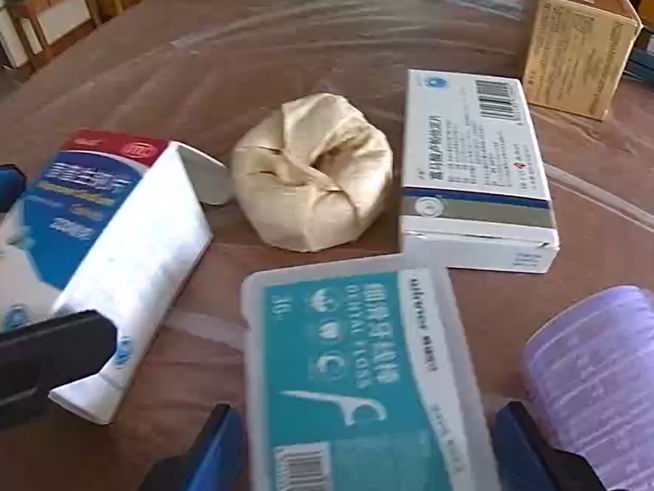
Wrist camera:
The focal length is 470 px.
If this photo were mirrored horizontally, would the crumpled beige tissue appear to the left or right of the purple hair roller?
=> Right.
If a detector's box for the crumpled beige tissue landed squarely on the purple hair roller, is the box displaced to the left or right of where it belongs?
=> Right.
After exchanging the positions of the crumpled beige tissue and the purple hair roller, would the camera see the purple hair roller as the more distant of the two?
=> Yes.
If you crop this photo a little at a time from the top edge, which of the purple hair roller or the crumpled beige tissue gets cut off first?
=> The crumpled beige tissue.
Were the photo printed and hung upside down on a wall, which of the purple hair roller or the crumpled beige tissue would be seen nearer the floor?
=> The crumpled beige tissue.
